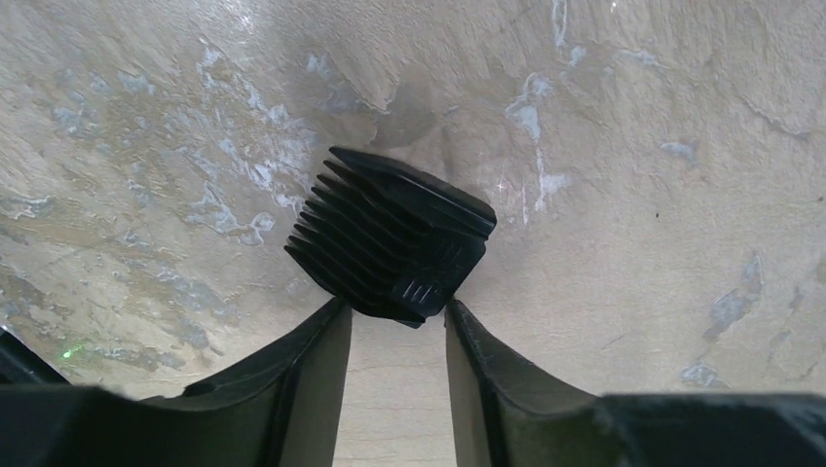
**Question:** Exercise: find the lateral displacement from the fingertips to the black comb attachment. Answer in cm.
**Answer:** 0.2 to the left

